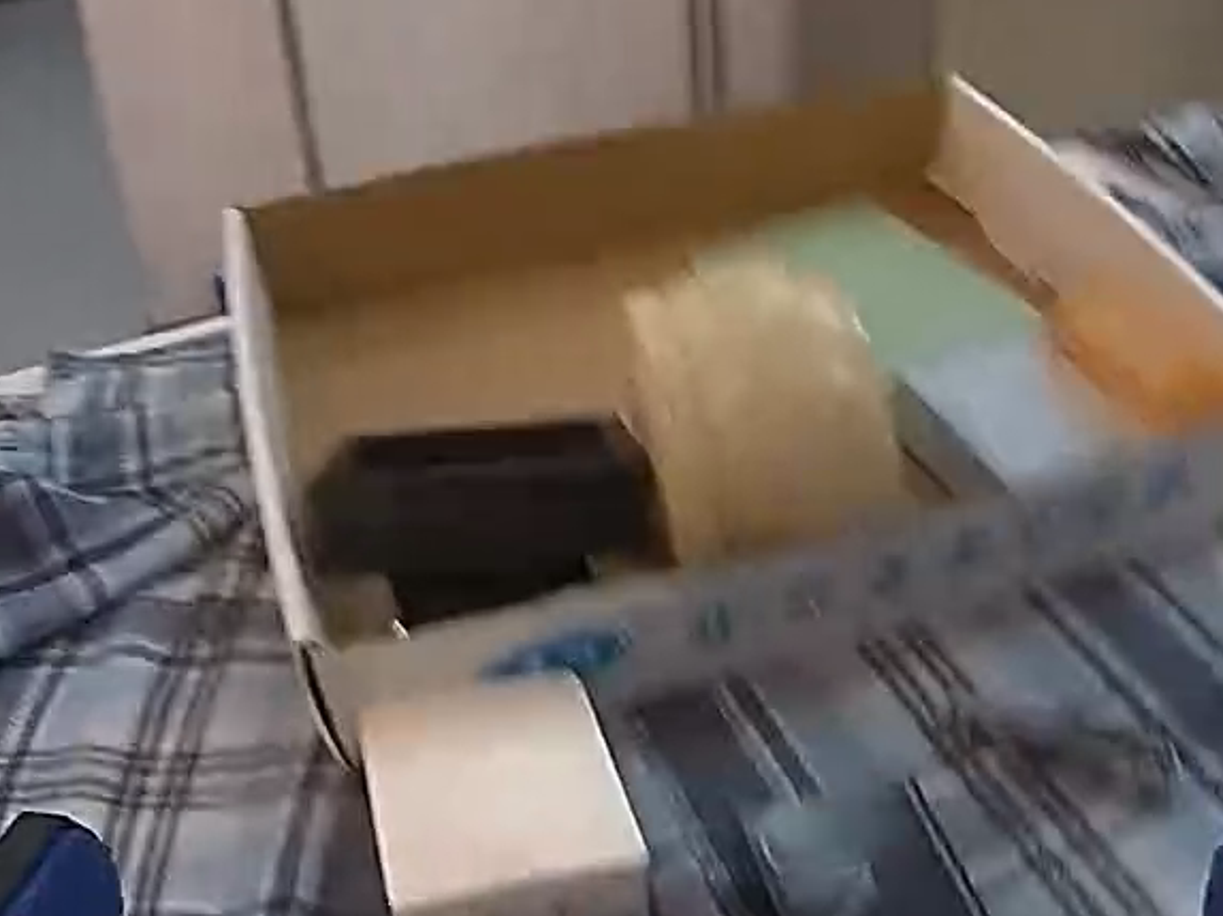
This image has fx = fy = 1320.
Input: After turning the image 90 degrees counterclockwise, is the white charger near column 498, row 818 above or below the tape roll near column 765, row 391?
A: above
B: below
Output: B
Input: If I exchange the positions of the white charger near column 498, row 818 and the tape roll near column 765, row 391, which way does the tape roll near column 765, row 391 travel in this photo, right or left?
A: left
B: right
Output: A
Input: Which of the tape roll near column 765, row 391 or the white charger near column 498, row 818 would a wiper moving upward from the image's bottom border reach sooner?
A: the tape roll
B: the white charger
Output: B
